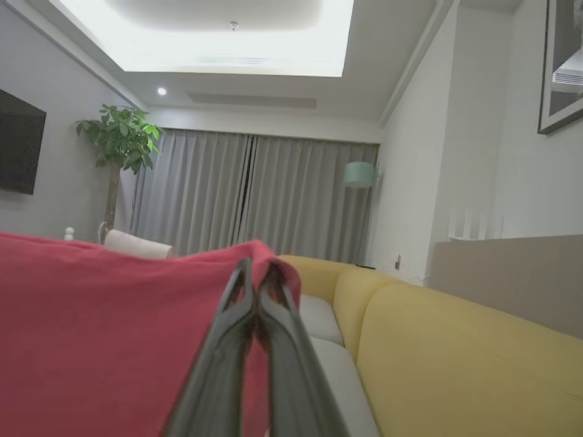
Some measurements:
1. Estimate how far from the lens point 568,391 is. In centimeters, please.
34.4cm, roughly.
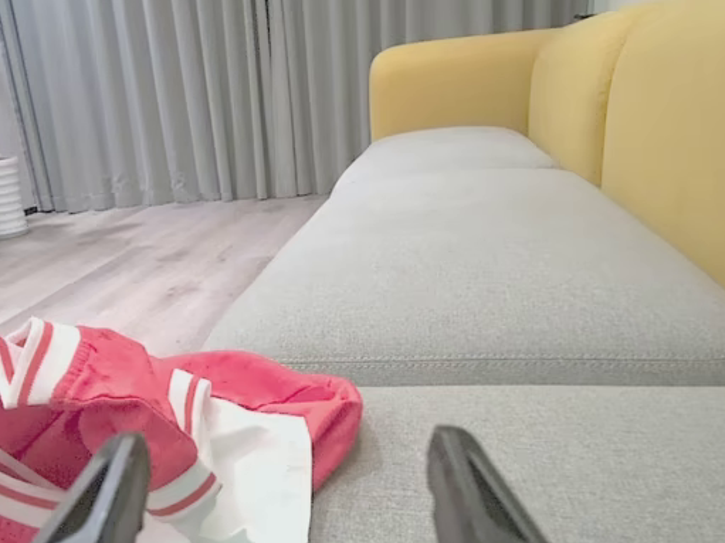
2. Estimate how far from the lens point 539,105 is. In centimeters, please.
241.1cm, roughly.
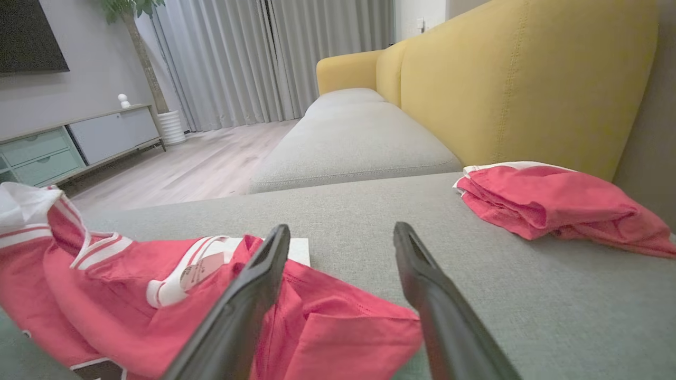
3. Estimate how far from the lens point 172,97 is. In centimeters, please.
338.3cm, roughly.
